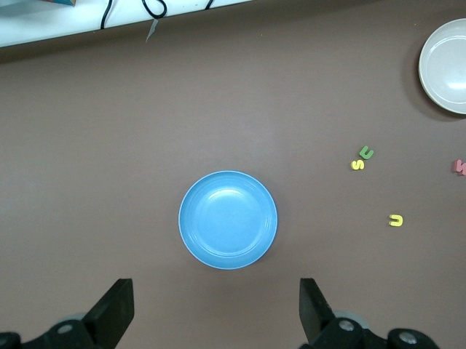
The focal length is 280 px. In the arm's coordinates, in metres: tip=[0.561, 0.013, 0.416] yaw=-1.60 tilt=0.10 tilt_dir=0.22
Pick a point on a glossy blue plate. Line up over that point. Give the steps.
Glossy blue plate: at (228, 219)
Where the gripper would land: (235, 208)
Offset right in the picture ≈ -0.014 m
Offset up in the picture ≈ -0.021 m
Picture right, in the arm's axes = (cos(yaw), sin(yaw)) = (cos(-1.60), sin(-1.60)) = (-0.029, -1.000)
Picture up, in the arm's axes = (-sin(yaw), cos(yaw)) = (1.000, -0.029)
Move = offset right × picture right + offset up × picture up = -0.014 × (-0.029, -1.000) + (-0.021) × (1.000, -0.029) = (-0.021, 0.015) m
Target = tip + move = (0.561, 0.013) + (-0.021, 0.015) = (0.540, 0.028) m
Distance to move = √((-0.021)² + 0.015²) = 0.026 m
Lined up to begin with (within 0.02 m)? 0.026 ≥ 0.02, so no
